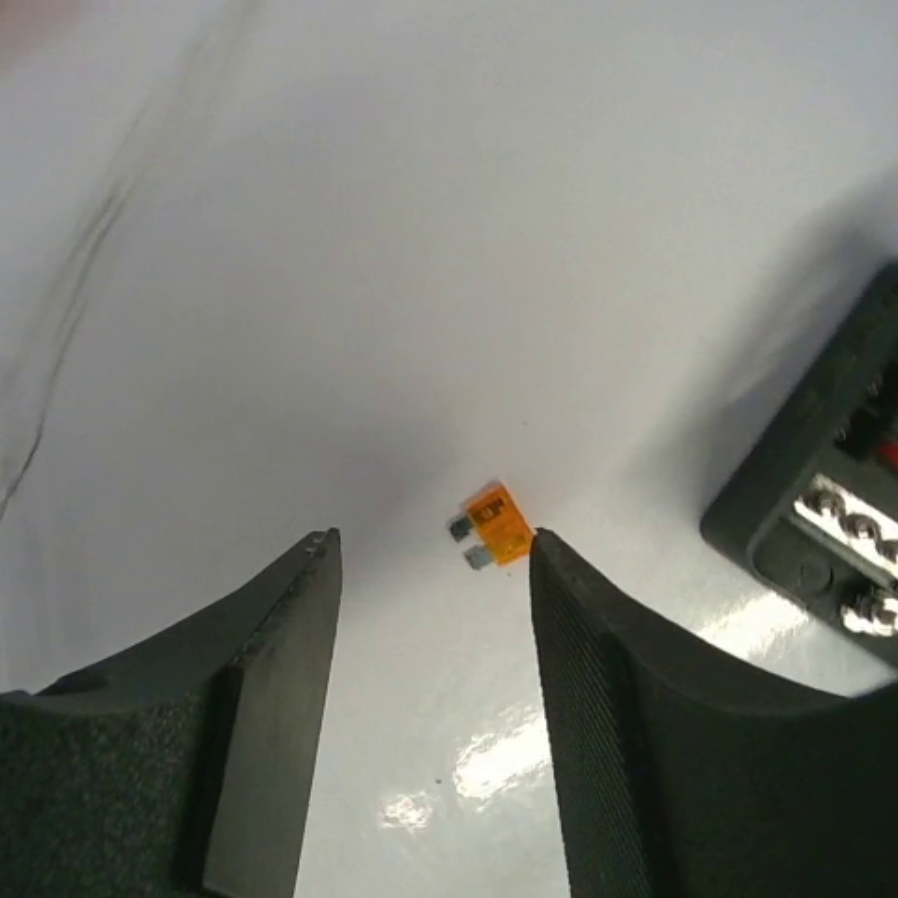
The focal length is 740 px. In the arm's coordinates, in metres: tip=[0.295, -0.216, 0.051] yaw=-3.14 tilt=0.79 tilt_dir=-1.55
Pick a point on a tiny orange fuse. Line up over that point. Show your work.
Tiny orange fuse: at (491, 515)
Spot straight below the gripper: (412, 505)
Gap right in the picture ≈ 0.020 m
Gap up in the picture ≈ -0.002 m
Picture right, in the arm's axes = (cos(yaw), sin(yaw)) = (cos(-3.14), sin(-3.14)) = (-1.000, -0.002)
Picture up, in the arm's axes = (-sin(yaw), cos(yaw)) = (0.002, -1.000)
Move = gap right × picture right + gap up × picture up = 0.020 × (-1.000, -0.002) + (-0.002) × (0.002, -1.000) = (-0.020, 0.002) m
New position = tip + move = (0.295, -0.216) + (-0.020, 0.002) = (0.275, -0.214) m
Distance to move = √((-0.020)² + 0.002²) = 0.02010 m
Lined up to begin with (within 0.02 m)? 0.02010 ≥ 0.02, so no
